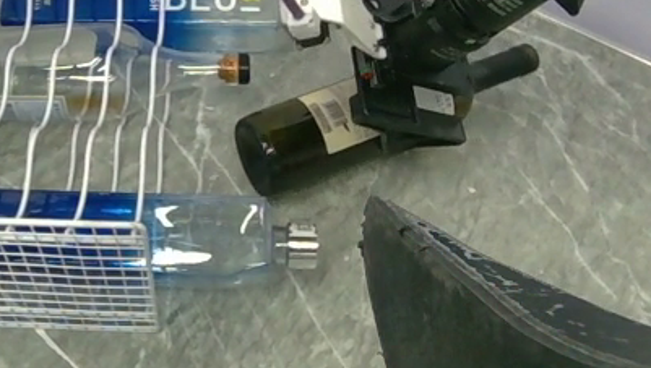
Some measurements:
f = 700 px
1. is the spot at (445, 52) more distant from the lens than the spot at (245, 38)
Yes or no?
No.
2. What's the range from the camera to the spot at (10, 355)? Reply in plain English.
The estimated depth of the spot at (10, 355) from the camera is 50.0 cm.
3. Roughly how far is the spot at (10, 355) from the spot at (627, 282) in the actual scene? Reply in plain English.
The spot at (10, 355) and the spot at (627, 282) sit about 47.9 cm from each other.
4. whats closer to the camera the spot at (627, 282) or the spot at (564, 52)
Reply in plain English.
Of the spot at (627, 282) and the spot at (564, 52), the one in front from the camera's view is the spot at (627, 282).
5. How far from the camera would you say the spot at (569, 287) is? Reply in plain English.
The camera is separated from the spot at (569, 287) by 59.7 cm.
